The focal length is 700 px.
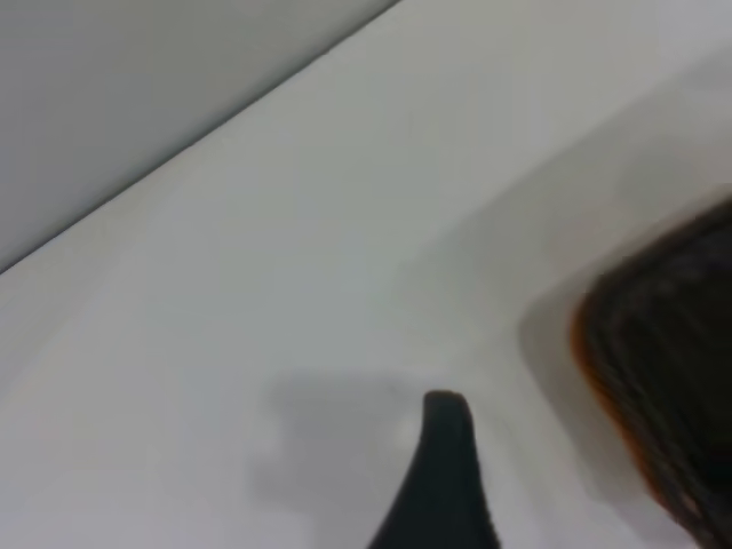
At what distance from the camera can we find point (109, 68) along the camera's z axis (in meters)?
0.500

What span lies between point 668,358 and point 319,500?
27.2 centimetres

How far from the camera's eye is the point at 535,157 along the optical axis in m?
0.575

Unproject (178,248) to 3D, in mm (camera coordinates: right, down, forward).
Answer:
(-158, -28, 571)

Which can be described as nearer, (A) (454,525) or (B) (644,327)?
(A) (454,525)

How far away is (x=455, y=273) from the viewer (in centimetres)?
55.6

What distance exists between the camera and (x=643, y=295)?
50.0cm

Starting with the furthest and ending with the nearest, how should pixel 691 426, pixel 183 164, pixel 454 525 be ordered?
pixel 183 164, pixel 691 426, pixel 454 525

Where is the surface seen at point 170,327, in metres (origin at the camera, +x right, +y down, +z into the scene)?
(-0.161, 0.036, 0.558)

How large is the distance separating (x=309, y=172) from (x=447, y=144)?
0.383 ft

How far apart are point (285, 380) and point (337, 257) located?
106 millimetres

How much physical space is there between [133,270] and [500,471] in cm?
32.9

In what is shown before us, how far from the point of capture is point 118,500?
533 millimetres

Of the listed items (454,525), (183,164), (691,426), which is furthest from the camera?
(183,164)

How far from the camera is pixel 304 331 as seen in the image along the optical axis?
1.813ft

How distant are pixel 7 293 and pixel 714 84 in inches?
23.63

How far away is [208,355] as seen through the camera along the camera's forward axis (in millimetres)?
552

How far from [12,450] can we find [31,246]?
6.93 inches

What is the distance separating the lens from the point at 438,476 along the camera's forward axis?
0.097 metres

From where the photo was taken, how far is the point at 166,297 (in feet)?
1.848

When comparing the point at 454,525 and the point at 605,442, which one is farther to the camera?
the point at 605,442

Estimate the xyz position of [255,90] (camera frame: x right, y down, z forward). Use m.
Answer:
(-0.103, -0.167, 0.611)

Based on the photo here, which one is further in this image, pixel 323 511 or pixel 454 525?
pixel 323 511
